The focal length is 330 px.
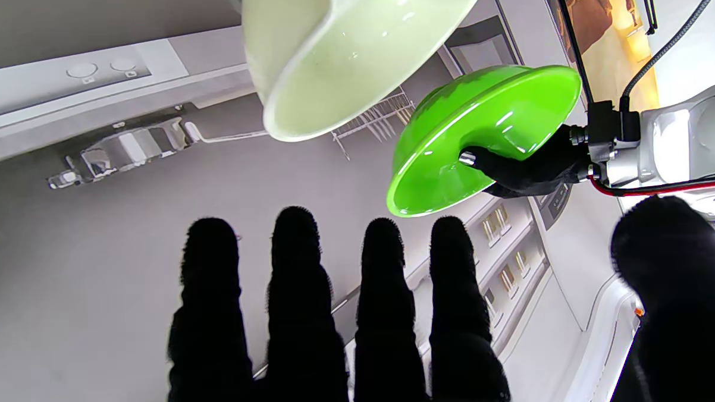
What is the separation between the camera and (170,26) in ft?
1.36

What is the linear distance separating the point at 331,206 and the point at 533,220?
0.59 meters

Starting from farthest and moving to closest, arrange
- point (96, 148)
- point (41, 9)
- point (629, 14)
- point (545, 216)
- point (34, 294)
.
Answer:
point (629, 14) > point (545, 216) > point (96, 148) > point (34, 294) > point (41, 9)

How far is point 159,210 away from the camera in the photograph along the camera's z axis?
0.40 meters

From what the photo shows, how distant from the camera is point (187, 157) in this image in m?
0.43

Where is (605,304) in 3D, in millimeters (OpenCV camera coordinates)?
(733, 307, 943)

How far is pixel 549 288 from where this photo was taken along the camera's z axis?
814 millimetres

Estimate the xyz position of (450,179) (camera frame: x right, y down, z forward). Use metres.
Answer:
(0.098, -0.023, 0.341)

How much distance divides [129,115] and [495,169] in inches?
17.00

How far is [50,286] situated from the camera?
0.34 metres

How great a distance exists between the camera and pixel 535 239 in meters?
0.82

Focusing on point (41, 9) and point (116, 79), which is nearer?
point (41, 9)

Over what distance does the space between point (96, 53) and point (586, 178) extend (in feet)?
1.87

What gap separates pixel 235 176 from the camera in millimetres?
449

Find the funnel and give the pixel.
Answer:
[344,54]

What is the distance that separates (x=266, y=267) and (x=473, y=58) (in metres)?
0.70

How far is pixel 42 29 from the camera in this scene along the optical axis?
314 mm

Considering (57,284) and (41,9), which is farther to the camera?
(57,284)
